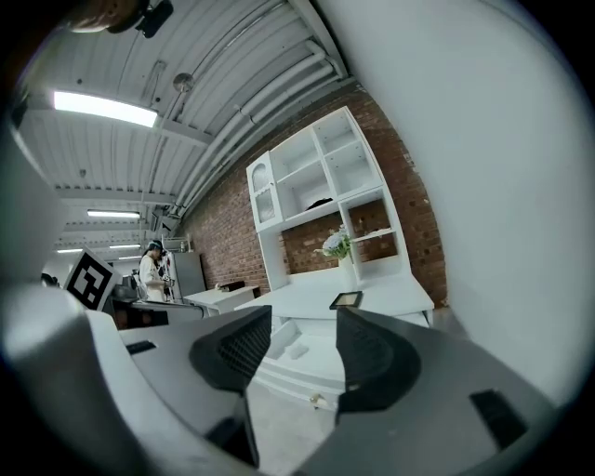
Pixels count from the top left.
Question: Which is nearer in depth, point (209, 286) or point (244, 242)?
Answer: point (244, 242)

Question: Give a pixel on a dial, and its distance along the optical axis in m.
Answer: no dial in this image

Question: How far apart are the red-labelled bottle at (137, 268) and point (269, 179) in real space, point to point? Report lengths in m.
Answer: no red-labelled bottle in view

Question: How far would I have to move to get from point (213, 149) to point (222, 184) in a straight line? Report lengths in m.
Answer: 0.65 m

